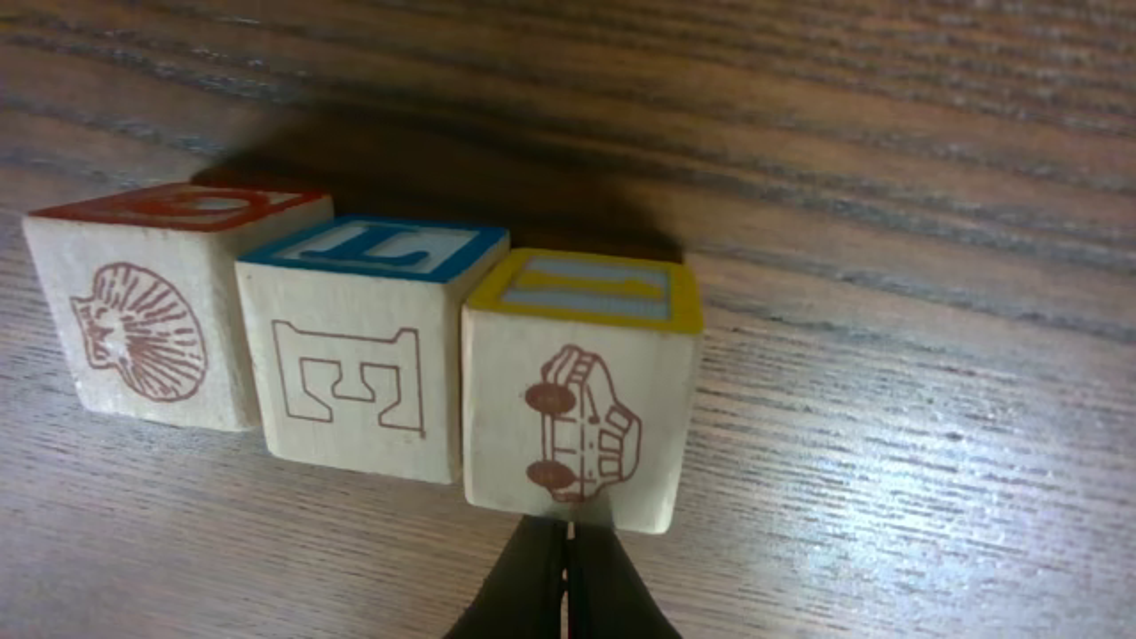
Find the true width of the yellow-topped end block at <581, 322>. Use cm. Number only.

2.9

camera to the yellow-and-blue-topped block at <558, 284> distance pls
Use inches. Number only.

3.2

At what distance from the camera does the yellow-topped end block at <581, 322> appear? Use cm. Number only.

7.0

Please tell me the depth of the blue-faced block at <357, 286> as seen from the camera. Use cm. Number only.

7.2

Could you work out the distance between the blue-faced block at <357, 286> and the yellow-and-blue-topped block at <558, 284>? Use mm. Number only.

27

